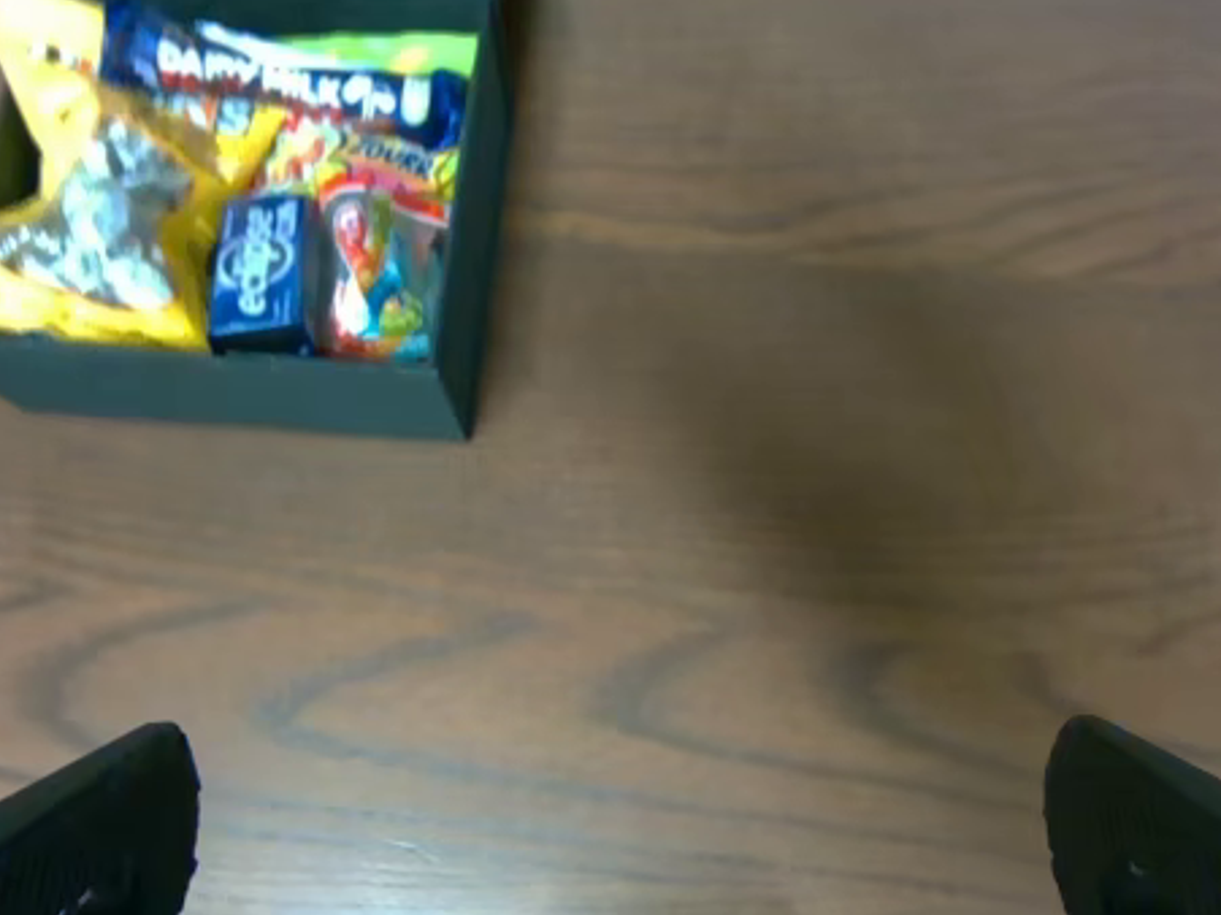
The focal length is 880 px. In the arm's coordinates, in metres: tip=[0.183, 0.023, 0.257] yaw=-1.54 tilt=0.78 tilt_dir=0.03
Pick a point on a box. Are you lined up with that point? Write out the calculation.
Box: pixel (104, 380)
Going straight down, the gripper lands at: (612, 792)
Gap right in the picture ≈ -0.203 m
Gap up in the picture ≈ 0.153 m
Picture right, in the arm's axes = (cos(yaw), sin(yaw)) = (cos(-1.54), sin(-1.54)) = (0.031, -1.000)
Picture up, in the arm's axes = (-sin(yaw), cos(yaw)) = (1.000, 0.031)
Move = gap right · picture right + gap up · picture up = -0.203 · (0.031, -1.000) + 0.153 · (1.000, 0.031) = (0.147, 0.208) m
New position = tip + move = (0.183, 0.023) + (0.147, 0.208) = (0.330, 0.231) m
Distance to move = √(0.147² + 0.208²) = 0.255 m
Lined up (within 0.02 m)? 0.255 ≥ 0.02, so no
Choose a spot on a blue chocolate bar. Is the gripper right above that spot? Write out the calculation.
Blue chocolate bar: pixel (266, 307)
Going straight down, the gripper lands at: (612, 792)
Gap right in the picture ≈ -0.135 m
Gap up in the picture ≈ 0.177 m
Picture right, in the arm's axes = (cos(yaw), sin(yaw)) = (cos(-1.54), sin(-1.54)) = (0.031, -1.000)
Picture up, in the arm's axes = (-sin(yaw), cos(yaw)) = (1.000, 0.031)
Move = gap right · picture right + gap up · picture up = -0.135 · (0.031, -1.000) + 0.177 · (1.000, 0.031) = (0.173, 0.140) m
New position = tip + move = (0.183, 0.023) + (0.173, 0.140) = (0.356, 0.163) m
Distance to move = √(0.173² + 0.140²) = 0.223 m
Lined up (within 0.02 m)? 0.223 ≥ 0.02, so no
